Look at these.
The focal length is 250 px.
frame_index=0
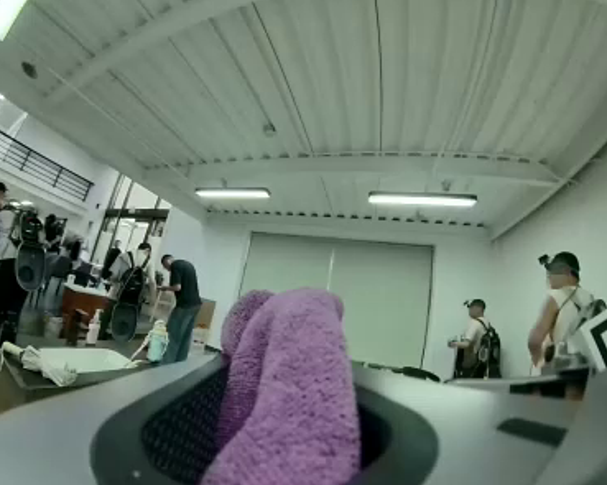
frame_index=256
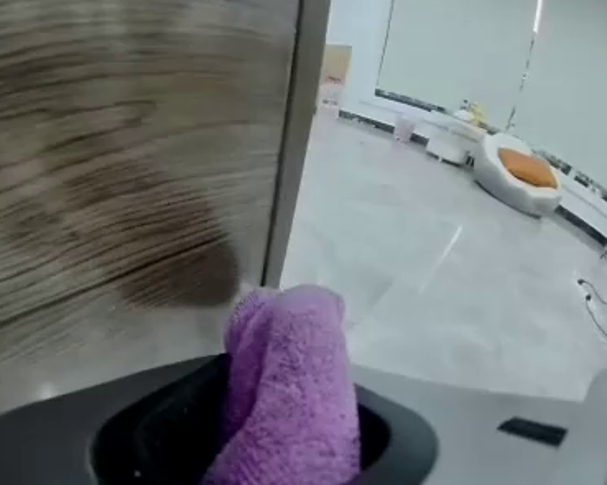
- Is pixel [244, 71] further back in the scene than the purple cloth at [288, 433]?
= Yes.
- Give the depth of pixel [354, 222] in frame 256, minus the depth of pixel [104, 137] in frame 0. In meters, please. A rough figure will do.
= -1.5
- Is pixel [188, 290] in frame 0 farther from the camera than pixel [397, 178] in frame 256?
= Yes.
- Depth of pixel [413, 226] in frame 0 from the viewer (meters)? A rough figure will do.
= 4.4
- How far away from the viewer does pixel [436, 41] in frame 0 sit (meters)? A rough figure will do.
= 1.3
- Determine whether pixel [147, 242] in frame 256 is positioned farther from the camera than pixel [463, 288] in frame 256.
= No.
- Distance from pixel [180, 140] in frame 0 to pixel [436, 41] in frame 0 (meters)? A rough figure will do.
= 2.8
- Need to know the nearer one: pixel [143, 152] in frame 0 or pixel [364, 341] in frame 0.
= pixel [143, 152] in frame 0
